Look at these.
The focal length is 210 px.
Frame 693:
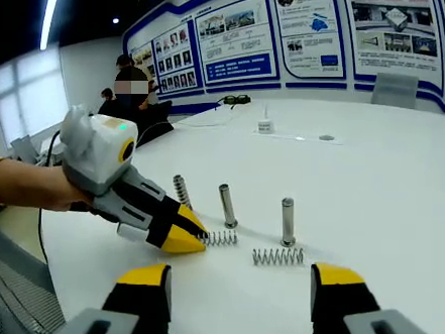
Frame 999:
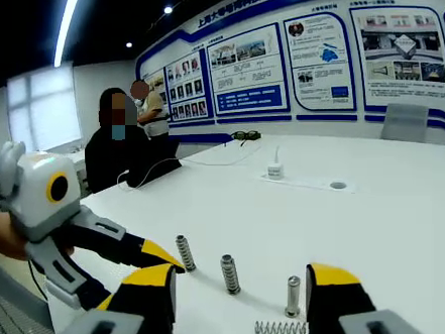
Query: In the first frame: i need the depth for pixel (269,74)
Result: about 2.26 m
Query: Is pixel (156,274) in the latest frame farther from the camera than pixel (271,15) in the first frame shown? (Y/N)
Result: N
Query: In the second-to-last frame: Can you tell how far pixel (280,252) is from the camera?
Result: about 0.21 m
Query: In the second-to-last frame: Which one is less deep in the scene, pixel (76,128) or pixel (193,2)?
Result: pixel (76,128)
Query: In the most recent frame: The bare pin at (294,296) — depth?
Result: about 0.17 m
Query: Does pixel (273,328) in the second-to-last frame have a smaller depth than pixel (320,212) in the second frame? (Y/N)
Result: Y
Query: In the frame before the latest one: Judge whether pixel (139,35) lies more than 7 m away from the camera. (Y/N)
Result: N
